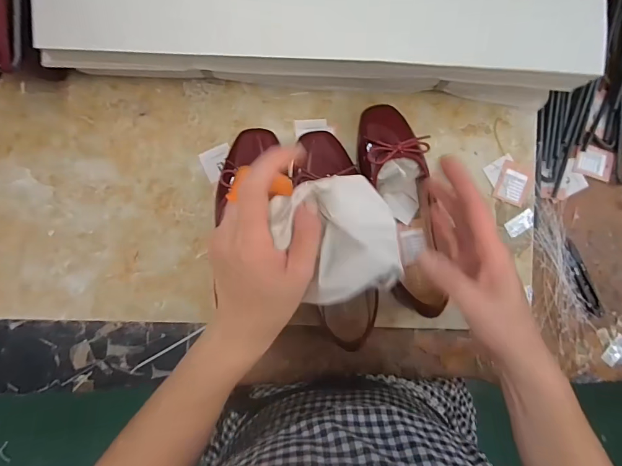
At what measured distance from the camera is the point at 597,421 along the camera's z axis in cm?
134.3

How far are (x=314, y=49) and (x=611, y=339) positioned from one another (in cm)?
53.3

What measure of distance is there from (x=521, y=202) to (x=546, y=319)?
149 mm

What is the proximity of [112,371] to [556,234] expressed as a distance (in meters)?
0.565

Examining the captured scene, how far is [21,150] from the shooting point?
1.414 feet

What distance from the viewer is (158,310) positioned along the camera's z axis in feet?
1.404

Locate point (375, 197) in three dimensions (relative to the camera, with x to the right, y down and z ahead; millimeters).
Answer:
(49, -27, 273)

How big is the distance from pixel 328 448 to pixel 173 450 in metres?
0.124

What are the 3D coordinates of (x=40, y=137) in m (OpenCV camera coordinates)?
(-0.303, -0.108, 0.433)

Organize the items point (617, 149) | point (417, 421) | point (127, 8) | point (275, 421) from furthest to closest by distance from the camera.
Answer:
1. point (617, 149)
2. point (127, 8)
3. point (275, 421)
4. point (417, 421)

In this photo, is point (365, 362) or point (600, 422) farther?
point (600, 422)

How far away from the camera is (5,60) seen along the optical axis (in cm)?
34.5

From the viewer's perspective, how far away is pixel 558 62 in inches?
15.11

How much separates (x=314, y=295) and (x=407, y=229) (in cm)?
19.0

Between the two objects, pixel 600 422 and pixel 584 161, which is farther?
pixel 600 422

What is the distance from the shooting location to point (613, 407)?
1.293 m

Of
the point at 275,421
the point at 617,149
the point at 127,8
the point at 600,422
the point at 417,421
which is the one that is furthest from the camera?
the point at 600,422

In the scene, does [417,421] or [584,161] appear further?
[584,161]

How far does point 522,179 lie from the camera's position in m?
0.432

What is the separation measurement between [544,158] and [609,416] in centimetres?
142.7

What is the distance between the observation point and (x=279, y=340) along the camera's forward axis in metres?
0.437

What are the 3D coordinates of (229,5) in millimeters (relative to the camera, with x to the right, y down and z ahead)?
(-96, -274, 450)

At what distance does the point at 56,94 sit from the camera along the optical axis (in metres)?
0.432
